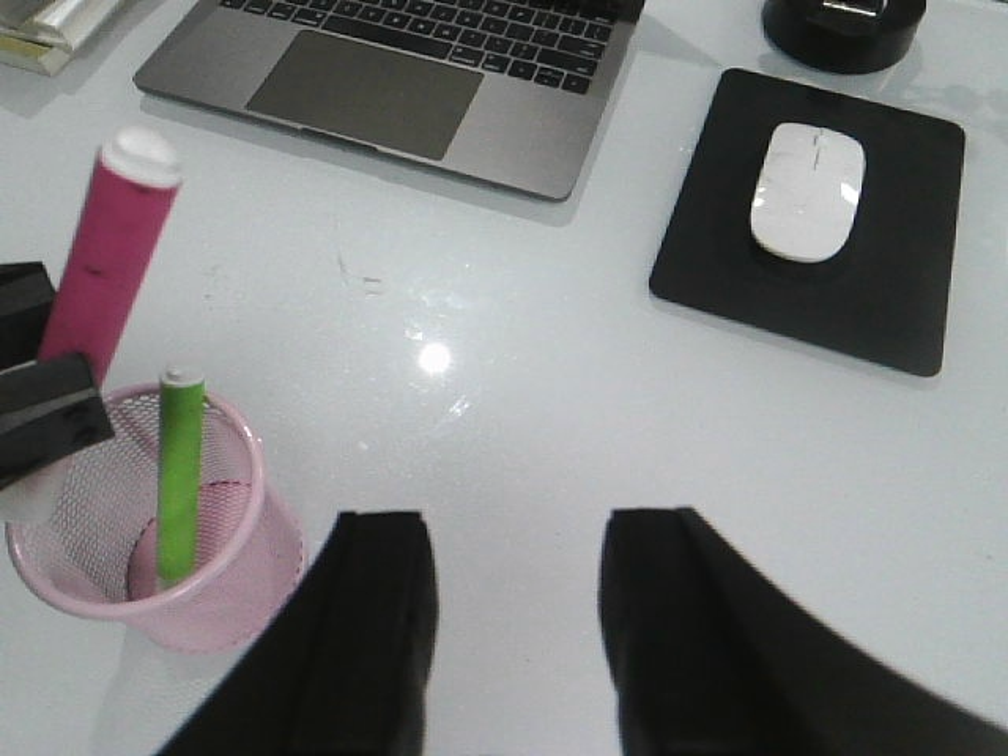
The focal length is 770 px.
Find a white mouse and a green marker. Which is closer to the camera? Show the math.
White mouse: pixel (807, 196), depth ≈ 45.6 cm
Green marker: pixel (180, 381), depth ≈ 28.3 cm
Compare the depths: 28.3 < 45.6
Closer: green marker
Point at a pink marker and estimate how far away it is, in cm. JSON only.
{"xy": [137, 177], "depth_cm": 14.9}
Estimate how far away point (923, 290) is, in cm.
45.0
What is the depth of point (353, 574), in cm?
9.0
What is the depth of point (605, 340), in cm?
43.3
